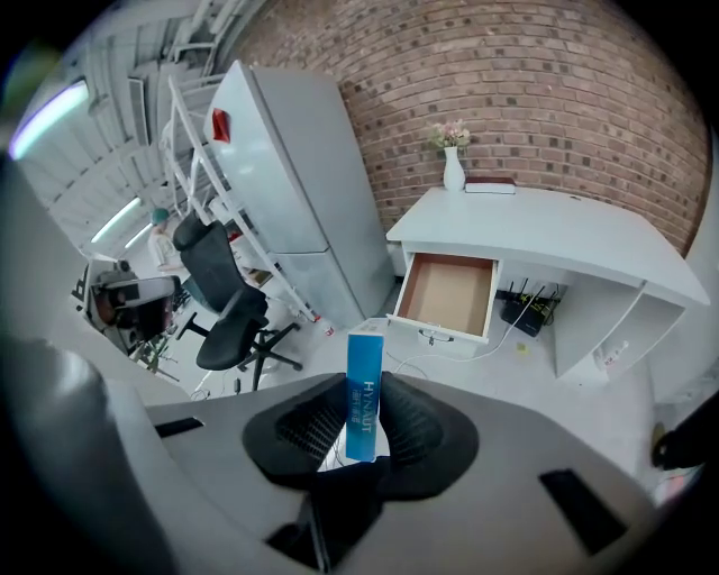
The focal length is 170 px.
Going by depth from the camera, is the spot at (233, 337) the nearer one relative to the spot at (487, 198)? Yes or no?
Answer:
No
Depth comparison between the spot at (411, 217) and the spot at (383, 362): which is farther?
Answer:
The spot at (383, 362)
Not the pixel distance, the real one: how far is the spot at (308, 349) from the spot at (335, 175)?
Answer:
~121.2 cm
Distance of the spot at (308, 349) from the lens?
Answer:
~127.9 cm
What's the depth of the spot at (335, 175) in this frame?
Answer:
~74.1 cm
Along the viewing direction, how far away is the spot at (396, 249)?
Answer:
~132.3 cm
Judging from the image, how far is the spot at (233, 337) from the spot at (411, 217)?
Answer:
~115.3 cm
